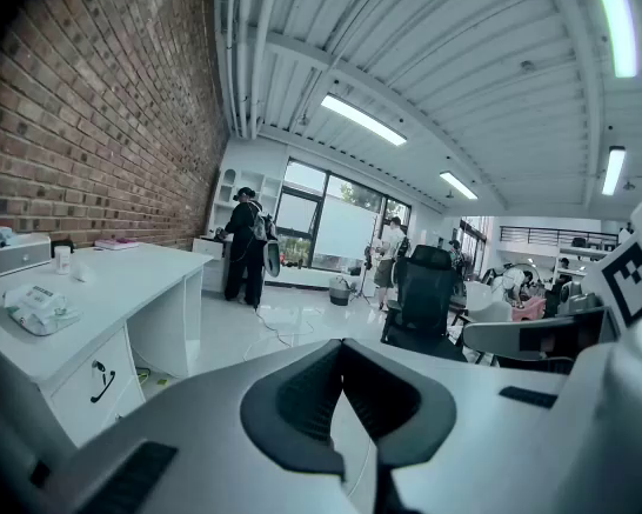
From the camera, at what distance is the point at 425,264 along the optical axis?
1272 millimetres

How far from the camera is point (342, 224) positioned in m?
3.868

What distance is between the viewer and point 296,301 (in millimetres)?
2745

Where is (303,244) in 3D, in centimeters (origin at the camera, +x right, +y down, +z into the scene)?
(-35.4, -26.7, 365.6)

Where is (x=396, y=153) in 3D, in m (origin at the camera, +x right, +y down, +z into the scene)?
(1.359, -1.909, 2.798)

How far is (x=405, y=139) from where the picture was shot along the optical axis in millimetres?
1874

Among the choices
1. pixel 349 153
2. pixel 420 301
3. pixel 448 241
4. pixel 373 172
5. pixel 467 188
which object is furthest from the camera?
pixel 448 241

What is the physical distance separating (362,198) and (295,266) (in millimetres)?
2188

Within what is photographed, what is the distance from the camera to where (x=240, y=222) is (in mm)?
2052

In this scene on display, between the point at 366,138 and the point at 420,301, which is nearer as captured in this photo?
the point at 420,301

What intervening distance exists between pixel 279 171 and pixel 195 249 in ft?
6.383

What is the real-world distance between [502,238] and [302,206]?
199.02 inches

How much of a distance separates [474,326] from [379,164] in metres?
3.981

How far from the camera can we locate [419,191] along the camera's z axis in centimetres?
408.2

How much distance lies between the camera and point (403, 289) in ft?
4.211

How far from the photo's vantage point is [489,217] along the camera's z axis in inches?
138.50

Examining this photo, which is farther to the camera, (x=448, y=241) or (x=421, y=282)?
(x=448, y=241)

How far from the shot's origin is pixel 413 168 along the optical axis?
312.9cm

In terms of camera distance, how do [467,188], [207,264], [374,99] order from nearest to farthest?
1. [374,99]
2. [207,264]
3. [467,188]

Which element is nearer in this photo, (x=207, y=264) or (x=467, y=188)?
(x=207, y=264)

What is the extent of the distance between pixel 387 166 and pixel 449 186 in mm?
1546

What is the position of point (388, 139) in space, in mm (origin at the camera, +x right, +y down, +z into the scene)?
(864, -1560, 1981)

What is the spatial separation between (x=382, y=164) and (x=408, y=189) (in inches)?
45.12
